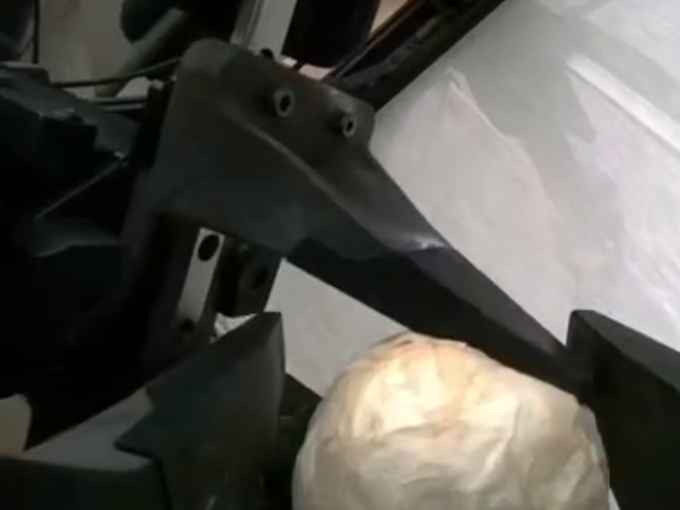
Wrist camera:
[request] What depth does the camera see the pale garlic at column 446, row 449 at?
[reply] 7.2 cm
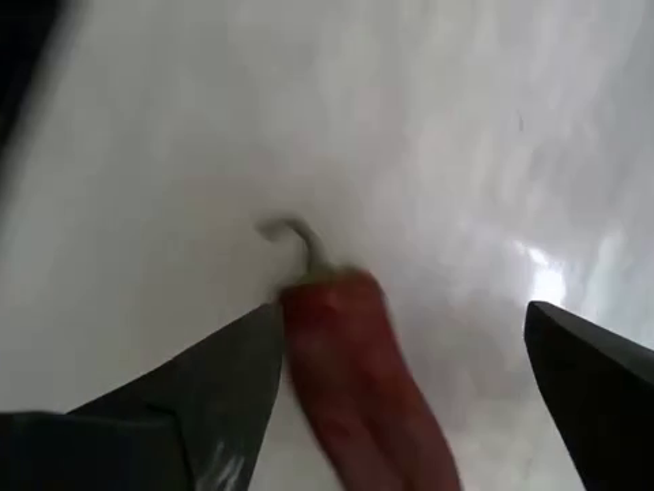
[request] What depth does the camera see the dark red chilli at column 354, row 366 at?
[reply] 12.8 cm
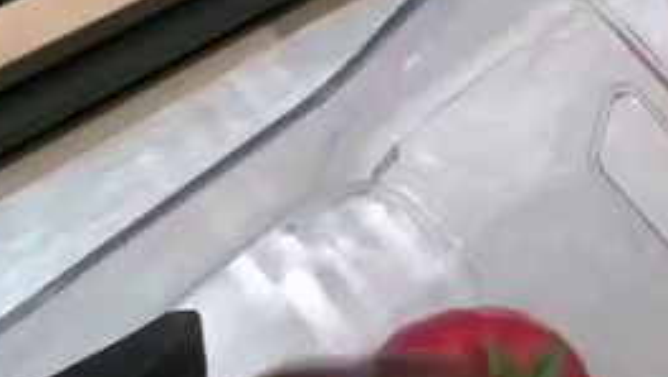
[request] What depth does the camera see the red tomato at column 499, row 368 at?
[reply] 20.4 cm
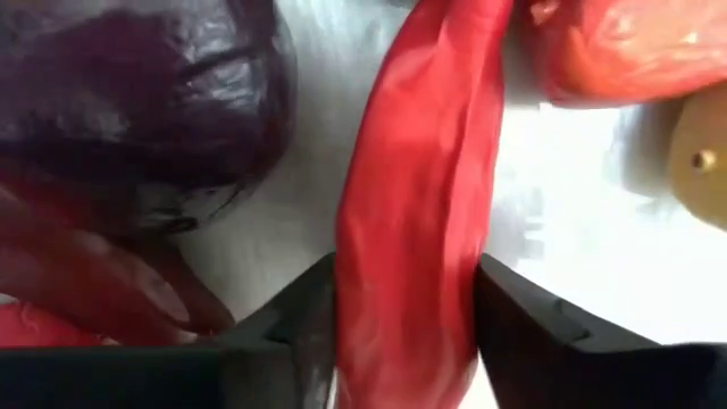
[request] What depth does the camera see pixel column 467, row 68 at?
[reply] 7.4 cm
